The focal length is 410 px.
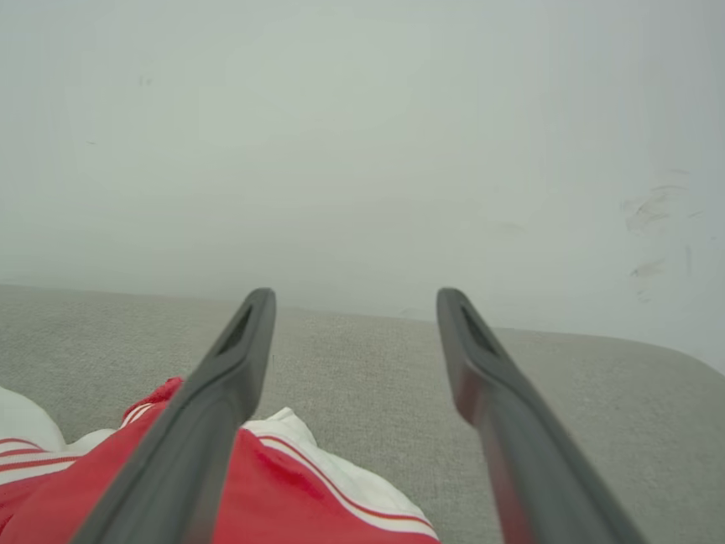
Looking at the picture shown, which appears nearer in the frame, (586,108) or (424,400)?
(424,400)

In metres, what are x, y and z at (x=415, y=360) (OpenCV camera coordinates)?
(0.049, 0.082, 0.379)

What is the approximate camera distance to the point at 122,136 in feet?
1.990

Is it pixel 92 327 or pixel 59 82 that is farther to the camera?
pixel 59 82

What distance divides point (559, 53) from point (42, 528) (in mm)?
647

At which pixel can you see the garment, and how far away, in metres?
(320,515), 0.183 metres

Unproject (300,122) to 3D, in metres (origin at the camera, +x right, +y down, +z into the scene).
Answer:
(-0.087, -0.211, 0.577)

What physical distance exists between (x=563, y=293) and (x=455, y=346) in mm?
611

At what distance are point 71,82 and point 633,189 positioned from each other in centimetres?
82.4

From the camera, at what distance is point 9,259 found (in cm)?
70.7

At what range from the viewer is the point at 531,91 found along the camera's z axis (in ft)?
1.762

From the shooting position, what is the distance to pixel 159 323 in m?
0.422

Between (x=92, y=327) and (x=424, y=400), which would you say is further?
(x=92, y=327)

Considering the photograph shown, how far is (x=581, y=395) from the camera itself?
13.67 inches

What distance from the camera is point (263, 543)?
0.511ft

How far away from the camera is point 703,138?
0.538m

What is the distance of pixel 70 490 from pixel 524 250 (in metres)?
0.589

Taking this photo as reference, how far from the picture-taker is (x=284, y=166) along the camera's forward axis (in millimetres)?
600
